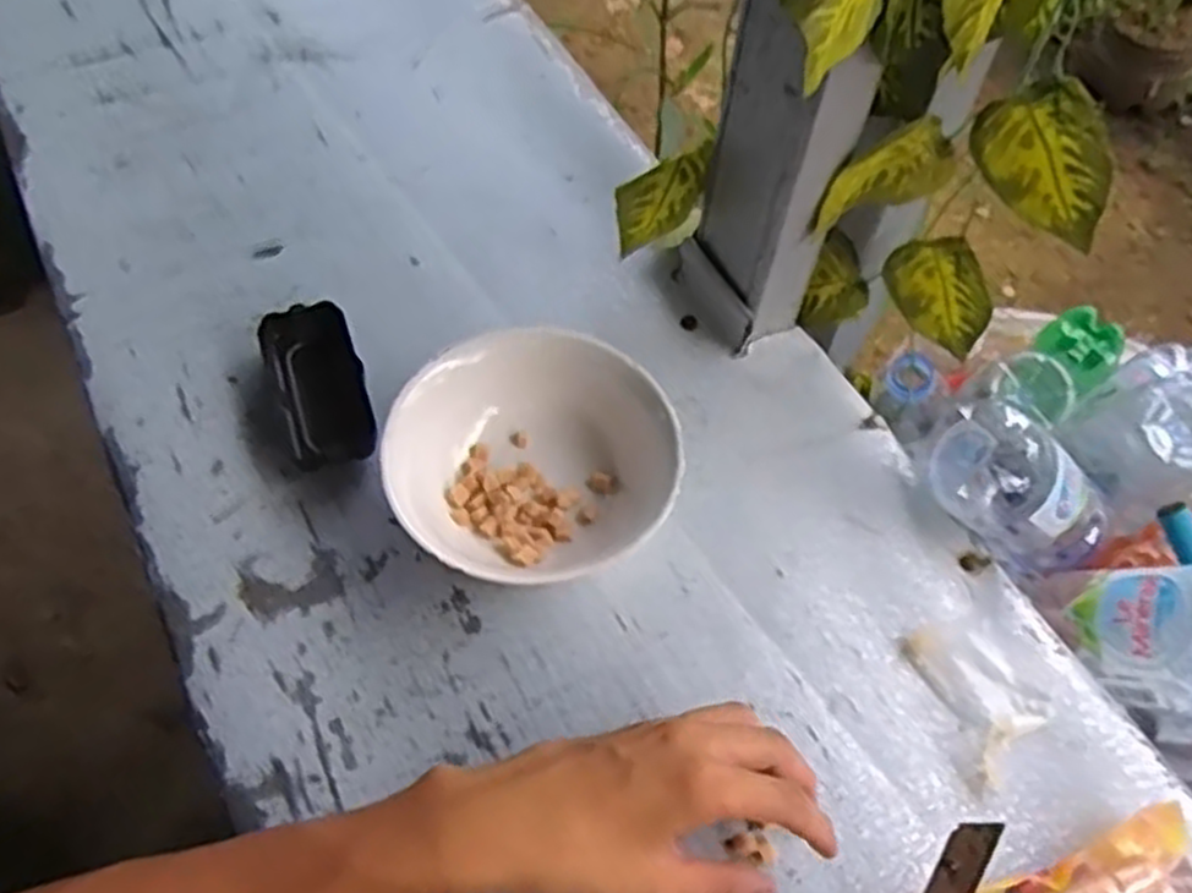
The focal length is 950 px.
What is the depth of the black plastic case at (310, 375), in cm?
56.0
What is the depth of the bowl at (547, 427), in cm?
51.8
